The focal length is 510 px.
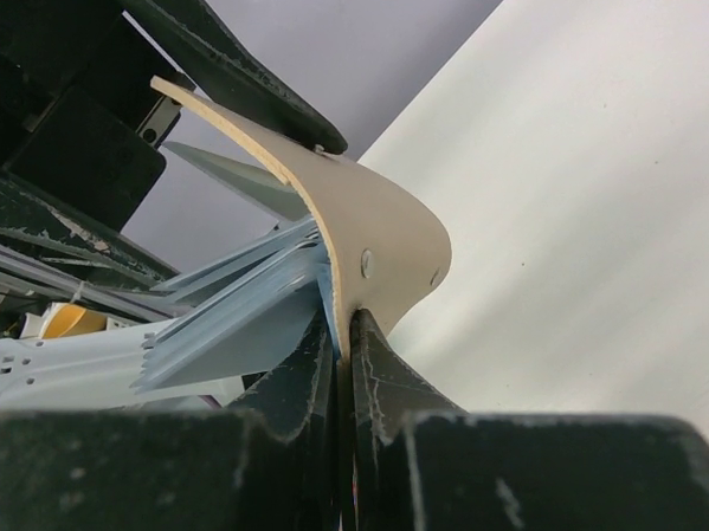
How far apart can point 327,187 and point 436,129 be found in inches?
18.87

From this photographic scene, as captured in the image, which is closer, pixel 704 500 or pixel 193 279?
pixel 704 500

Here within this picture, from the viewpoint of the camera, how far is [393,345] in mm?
498

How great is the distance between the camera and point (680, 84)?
398 mm

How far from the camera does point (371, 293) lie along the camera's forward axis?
141 millimetres

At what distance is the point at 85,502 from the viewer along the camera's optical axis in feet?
0.100

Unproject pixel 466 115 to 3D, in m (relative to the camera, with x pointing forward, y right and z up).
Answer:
(0.556, 0.122, 0.164)

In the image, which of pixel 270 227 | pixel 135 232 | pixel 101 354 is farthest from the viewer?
pixel 270 227

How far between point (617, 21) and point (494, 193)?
0.190 metres

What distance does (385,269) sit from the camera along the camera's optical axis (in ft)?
0.498

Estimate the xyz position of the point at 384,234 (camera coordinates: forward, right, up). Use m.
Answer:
(0.152, 0.009, 0.009)

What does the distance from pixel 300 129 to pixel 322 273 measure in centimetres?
6.4

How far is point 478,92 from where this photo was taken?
1.835 ft

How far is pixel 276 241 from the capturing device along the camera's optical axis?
138 millimetres

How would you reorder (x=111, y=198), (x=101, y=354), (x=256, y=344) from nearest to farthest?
1. (x=256, y=344)
2. (x=111, y=198)
3. (x=101, y=354)

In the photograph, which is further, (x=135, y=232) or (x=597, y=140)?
(x=135, y=232)

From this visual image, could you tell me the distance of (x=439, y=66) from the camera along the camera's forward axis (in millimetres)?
666

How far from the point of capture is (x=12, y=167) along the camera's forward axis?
16.9 centimetres

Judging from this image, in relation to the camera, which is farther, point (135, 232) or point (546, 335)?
point (135, 232)

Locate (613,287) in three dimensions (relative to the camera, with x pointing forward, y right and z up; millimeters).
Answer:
(371, 188, -16)

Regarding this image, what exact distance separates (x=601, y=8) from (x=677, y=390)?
365mm

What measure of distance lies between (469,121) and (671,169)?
0.223 metres

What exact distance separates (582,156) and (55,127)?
39.8cm
